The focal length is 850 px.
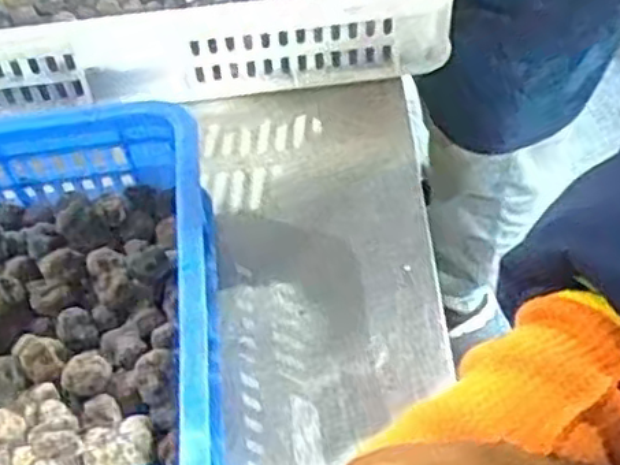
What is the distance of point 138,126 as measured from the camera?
24.56 inches

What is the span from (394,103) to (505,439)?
0.528 meters

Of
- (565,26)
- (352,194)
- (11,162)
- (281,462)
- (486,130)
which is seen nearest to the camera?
(281,462)

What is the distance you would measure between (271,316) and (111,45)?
274mm

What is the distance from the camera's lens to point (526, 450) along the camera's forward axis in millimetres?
266

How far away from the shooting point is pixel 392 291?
2.128 feet

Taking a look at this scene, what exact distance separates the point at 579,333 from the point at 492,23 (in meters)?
0.622

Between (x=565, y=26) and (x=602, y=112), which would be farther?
(x=602, y=112)

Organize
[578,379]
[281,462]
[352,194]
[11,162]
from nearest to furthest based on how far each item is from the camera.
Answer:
[578,379]
[281,462]
[11,162]
[352,194]

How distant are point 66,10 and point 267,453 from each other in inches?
18.13

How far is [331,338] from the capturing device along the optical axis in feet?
2.051

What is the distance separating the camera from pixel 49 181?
66.6cm

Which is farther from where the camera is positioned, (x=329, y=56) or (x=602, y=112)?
(x=602, y=112)

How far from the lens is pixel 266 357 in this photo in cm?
61.5

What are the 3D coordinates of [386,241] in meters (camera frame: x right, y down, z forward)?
(0.061, 0.007, 0.679)

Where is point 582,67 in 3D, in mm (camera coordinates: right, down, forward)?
(303, -183, 930)

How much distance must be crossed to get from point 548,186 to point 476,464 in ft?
2.936

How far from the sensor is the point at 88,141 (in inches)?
24.86

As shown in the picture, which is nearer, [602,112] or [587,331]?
[587,331]

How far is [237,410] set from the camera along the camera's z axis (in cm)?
59.4

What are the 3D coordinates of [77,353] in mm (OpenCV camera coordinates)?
(-158, 82, 583)

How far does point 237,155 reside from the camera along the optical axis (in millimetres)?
733

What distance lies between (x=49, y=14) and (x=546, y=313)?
0.626m
